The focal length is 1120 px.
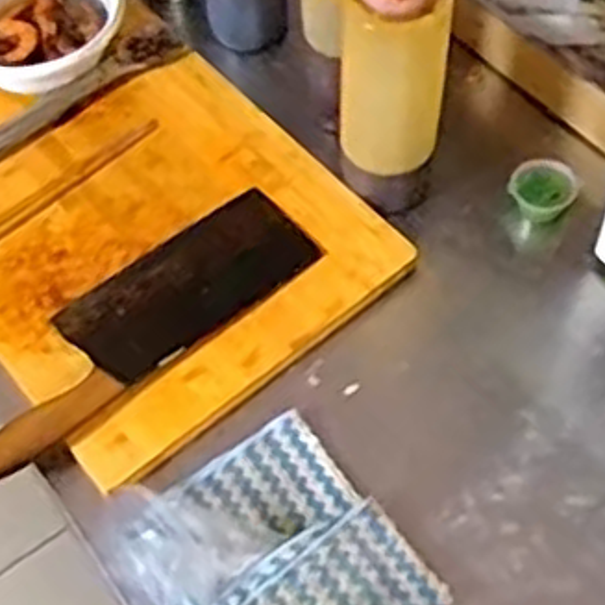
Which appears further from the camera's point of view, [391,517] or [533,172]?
[533,172]

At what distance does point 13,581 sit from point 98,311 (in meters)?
0.858

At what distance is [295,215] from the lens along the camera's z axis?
0.965 meters

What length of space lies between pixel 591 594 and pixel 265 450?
250 mm

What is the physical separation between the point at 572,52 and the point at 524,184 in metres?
0.186

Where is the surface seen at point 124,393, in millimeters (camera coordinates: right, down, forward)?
(-137, 69, 870)

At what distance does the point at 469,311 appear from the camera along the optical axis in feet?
3.072

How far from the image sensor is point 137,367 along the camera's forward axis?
882 mm

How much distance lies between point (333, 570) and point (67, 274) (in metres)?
0.331

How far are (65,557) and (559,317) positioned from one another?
971 millimetres

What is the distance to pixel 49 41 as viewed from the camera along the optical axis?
1036 millimetres

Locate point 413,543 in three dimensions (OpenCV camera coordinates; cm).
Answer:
(8.0, 17.3, 83.1)

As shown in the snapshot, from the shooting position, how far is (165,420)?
0.870 metres

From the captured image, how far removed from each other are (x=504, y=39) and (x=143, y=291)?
403 mm

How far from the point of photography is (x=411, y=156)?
901 millimetres

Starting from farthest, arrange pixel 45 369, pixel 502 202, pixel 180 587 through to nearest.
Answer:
pixel 502 202 > pixel 45 369 > pixel 180 587

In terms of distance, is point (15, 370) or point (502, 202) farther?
point (502, 202)

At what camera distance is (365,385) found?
90.3cm

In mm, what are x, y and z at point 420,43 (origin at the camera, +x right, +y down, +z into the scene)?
(86, -188, 807)

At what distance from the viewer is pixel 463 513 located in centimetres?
83.5

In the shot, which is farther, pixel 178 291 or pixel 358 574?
pixel 178 291

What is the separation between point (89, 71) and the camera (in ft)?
3.338

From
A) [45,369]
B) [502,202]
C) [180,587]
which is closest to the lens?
[180,587]
